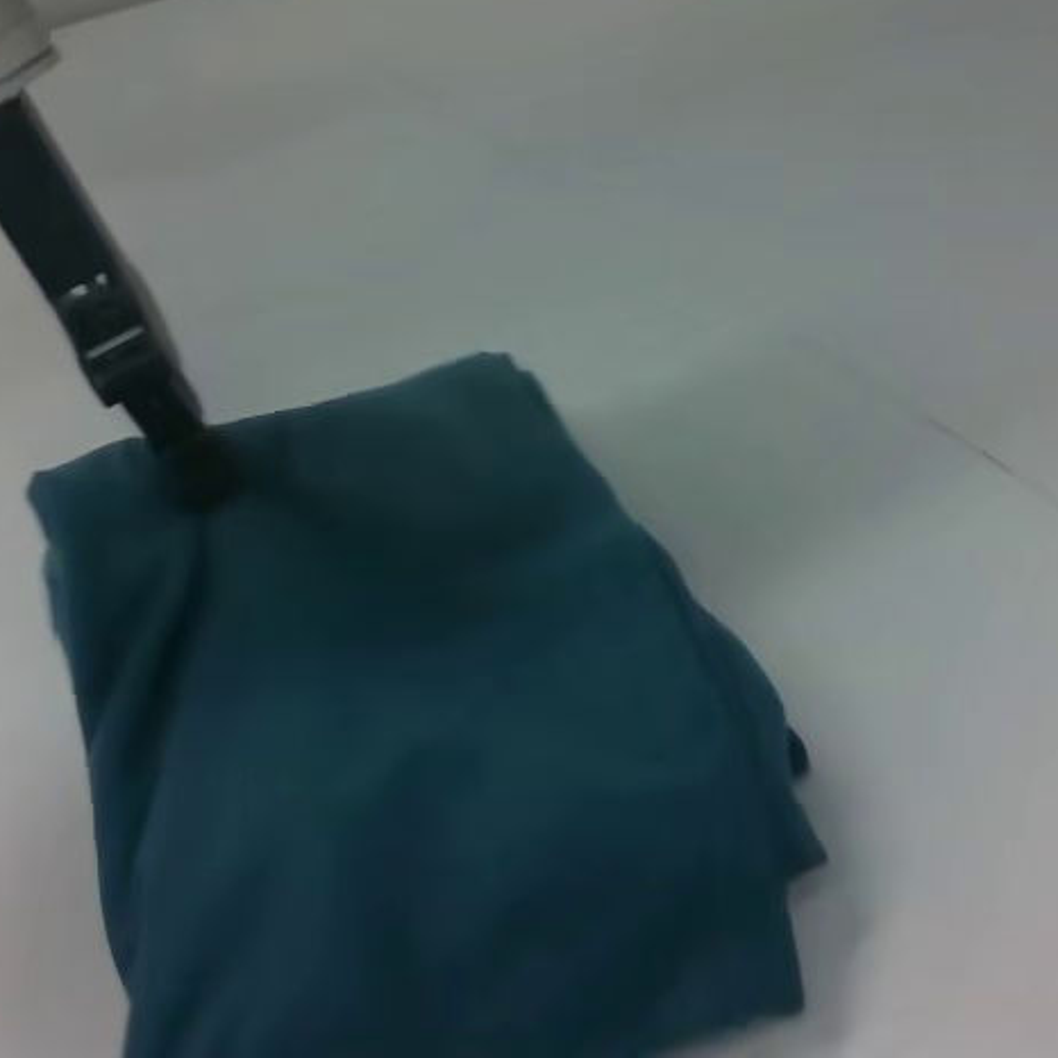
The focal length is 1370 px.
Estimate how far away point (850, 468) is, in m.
0.545
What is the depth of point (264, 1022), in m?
0.364
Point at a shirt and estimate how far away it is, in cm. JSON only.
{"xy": [427, 741], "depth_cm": 42.6}
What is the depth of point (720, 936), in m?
0.394
